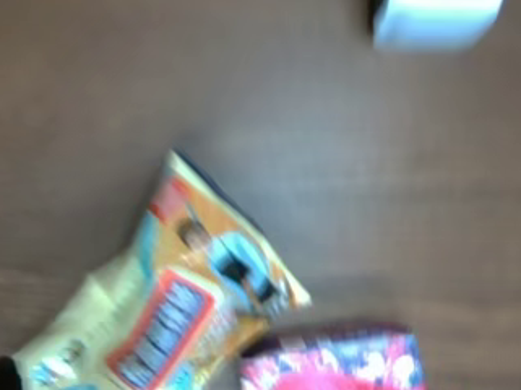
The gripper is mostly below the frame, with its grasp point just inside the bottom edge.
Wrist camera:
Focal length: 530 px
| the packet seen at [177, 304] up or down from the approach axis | down |
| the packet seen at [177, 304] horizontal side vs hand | left |
